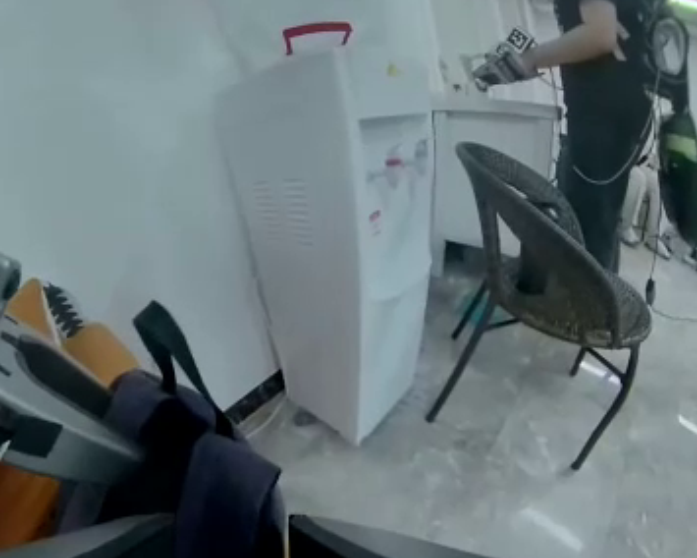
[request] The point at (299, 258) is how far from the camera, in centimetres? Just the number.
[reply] 58.0
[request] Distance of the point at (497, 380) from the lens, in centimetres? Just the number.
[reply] 99.3
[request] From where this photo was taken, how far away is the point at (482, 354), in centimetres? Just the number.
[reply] 109.6
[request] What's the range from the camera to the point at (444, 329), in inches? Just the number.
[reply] 48.2
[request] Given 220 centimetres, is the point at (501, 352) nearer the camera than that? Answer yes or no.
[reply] Yes.
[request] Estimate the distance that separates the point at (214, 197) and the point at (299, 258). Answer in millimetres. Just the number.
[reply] 220
